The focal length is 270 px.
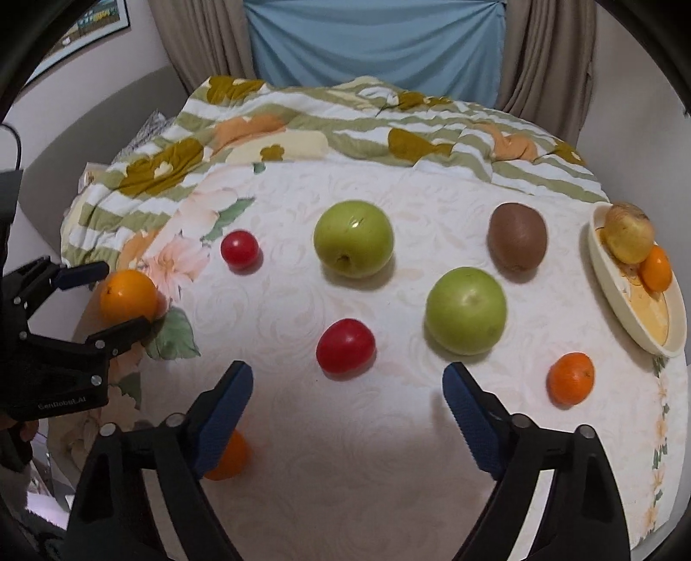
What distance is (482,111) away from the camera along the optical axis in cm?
79.6

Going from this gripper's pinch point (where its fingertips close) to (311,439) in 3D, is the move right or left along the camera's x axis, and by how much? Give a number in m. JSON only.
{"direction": "left", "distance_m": 0.021}

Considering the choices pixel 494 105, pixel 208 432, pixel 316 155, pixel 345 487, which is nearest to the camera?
pixel 208 432

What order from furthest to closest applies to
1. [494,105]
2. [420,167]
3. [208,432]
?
[494,105] > [420,167] > [208,432]

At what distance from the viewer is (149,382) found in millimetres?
156

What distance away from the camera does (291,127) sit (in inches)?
27.51

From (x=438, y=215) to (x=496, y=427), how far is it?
19.7 centimetres

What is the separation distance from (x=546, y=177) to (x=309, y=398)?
0.841 meters

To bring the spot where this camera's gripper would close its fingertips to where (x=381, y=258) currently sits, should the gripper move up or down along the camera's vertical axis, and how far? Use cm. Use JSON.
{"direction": "up", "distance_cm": 6.0}

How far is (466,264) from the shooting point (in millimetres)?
192

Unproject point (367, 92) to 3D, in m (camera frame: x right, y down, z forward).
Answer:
(0.084, -0.790, 0.816)

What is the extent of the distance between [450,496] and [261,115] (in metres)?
0.925

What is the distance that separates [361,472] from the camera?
0.406 ft

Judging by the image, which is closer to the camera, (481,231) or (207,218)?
(481,231)

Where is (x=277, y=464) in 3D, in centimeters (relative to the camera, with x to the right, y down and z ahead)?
(-4.0, 9.9, 12.8)

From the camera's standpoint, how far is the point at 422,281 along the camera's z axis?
0.186 m

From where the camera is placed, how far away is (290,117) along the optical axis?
27.08 inches

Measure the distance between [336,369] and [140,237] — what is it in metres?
0.700

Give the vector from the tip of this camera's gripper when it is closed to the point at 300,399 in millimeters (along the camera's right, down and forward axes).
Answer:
(-28, 27, 20)

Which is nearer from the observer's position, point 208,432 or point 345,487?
point 208,432

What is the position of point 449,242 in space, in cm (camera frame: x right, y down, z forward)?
(8.5, -4.3, 20.4)

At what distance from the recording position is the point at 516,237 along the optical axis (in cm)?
16.3

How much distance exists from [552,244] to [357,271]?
19.8 centimetres

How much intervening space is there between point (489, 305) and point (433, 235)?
0.100m

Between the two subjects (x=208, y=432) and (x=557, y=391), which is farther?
(x=557, y=391)

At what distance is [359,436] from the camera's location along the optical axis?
135 mm

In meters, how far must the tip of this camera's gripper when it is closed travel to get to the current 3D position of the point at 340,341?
0.018
